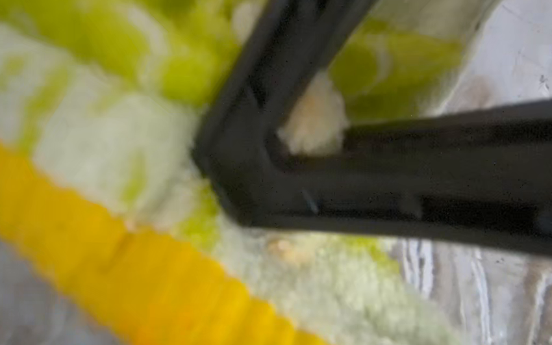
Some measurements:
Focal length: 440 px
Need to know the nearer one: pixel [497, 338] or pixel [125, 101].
The nearer one is pixel [125, 101].
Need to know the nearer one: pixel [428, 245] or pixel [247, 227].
The nearer one is pixel [247, 227].
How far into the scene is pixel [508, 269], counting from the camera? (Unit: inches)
Pixel [508, 269] sits about 4.8 inches away.
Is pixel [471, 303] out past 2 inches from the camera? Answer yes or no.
yes
